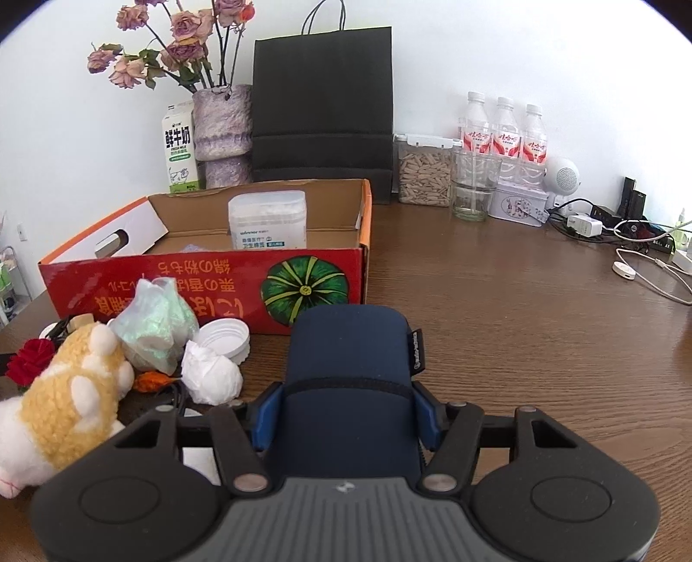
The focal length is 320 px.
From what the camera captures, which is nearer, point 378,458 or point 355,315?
point 378,458

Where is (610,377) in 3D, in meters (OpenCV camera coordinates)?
(0.205, 0.051, 0.185)

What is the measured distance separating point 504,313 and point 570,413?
0.375ft

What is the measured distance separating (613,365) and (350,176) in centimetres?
48.0

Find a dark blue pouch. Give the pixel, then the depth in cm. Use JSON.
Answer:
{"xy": [348, 381], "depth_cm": 11.0}

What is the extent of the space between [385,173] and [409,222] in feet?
0.396

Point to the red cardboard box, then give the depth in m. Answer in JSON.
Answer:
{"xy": [207, 276], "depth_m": 0.205}

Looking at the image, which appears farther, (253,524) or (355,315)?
(355,315)

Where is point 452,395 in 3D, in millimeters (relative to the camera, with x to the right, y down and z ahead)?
(65, 51, 185)

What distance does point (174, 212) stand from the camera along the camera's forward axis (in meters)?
0.406

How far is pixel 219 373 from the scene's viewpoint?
0.174m

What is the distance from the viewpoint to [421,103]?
51.9cm

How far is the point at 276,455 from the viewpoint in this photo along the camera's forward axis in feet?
0.336

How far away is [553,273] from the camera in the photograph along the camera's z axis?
1.070 feet

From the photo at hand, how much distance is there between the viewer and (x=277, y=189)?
38.4cm

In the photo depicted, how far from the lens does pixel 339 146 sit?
498 mm

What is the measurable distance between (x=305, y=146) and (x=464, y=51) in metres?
0.376

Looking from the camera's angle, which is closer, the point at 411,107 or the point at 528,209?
the point at 528,209

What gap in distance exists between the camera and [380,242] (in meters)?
0.387
